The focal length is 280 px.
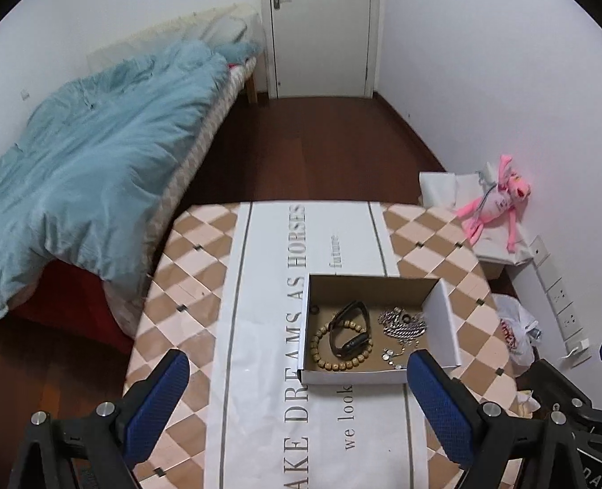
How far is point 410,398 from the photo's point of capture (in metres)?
0.28

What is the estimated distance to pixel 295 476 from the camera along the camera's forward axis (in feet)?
0.74

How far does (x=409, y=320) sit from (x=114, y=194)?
1.691 ft

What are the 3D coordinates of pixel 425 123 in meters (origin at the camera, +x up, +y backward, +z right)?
(0.747, -1.419, 0.743)

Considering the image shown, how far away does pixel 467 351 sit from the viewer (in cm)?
31.8

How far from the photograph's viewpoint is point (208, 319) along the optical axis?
36.2 cm

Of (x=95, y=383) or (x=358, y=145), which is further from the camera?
(x=358, y=145)

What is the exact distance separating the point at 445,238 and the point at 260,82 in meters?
2.24

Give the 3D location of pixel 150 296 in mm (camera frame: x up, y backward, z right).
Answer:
(-79, -386, -241)

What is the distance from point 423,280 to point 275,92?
2355mm

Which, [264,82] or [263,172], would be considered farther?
[264,82]

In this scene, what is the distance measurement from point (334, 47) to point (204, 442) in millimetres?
2522

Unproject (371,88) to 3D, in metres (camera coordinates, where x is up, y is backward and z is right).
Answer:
(1.437, -2.156, 0.637)

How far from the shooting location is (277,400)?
0.948 ft

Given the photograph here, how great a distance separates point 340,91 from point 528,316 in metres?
2.27

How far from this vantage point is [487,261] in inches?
29.66

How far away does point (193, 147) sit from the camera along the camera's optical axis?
720mm

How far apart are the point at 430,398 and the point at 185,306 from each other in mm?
370

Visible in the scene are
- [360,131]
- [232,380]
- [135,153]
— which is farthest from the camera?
[360,131]

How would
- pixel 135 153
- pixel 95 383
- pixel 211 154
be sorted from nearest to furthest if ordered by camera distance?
pixel 135 153 → pixel 95 383 → pixel 211 154

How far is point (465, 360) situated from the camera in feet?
1.01

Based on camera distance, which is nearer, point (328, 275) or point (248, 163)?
point (328, 275)

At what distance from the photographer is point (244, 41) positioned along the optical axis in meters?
1.61
